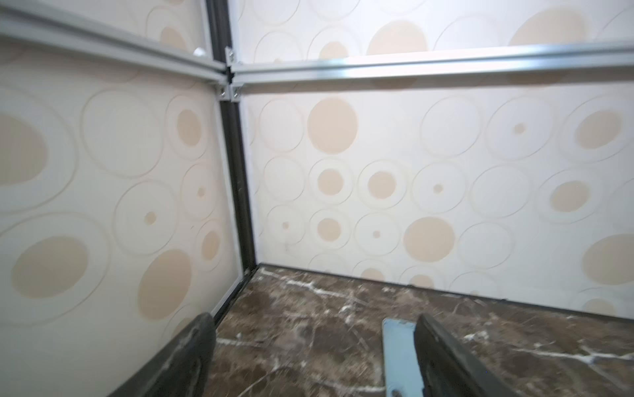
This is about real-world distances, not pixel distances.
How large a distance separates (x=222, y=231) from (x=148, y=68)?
31.1 centimetres

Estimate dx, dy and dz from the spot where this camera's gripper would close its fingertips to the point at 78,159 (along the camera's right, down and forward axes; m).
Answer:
(-0.258, -0.090, 0.149)

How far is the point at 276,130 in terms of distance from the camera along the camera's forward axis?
490 mm

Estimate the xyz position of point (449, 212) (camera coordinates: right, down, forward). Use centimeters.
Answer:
(28.6, 2.9, 46.7)

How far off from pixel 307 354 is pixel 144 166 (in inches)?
14.42

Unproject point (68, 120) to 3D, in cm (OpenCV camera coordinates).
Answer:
(-25.9, -7.6, 23.4)

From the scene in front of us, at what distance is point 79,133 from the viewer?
24.4 centimetres

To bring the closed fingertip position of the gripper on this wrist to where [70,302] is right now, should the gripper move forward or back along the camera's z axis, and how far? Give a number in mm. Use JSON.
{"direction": "forward", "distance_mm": 151}

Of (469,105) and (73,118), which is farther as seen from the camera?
(469,105)

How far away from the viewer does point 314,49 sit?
42.1 centimetres

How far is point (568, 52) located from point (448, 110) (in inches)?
6.25

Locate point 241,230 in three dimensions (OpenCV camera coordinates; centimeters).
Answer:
(-18.2, 7.5, 55.9)

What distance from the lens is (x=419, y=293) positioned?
1.567 ft

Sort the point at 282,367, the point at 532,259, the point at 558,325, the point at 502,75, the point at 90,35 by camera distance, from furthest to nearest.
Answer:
the point at 532,259 → the point at 558,325 → the point at 502,75 → the point at 282,367 → the point at 90,35

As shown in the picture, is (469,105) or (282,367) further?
(469,105)

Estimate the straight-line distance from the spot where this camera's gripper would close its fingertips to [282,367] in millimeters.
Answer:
320

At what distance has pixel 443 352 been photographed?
0.240 feet

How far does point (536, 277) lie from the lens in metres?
0.466

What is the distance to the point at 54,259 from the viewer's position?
0.758 ft

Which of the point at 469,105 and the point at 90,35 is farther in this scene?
the point at 469,105

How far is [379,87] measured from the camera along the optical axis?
419 millimetres

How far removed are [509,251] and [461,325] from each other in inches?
7.32

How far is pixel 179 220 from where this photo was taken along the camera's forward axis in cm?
38.7

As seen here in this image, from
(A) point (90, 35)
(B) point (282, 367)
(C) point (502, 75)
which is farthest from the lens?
(C) point (502, 75)

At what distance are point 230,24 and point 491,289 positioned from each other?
75.9 cm

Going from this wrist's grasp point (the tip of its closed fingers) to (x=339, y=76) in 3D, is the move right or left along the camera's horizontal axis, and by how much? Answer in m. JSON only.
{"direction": "right", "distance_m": 0.048}

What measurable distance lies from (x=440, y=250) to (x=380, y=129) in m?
0.284
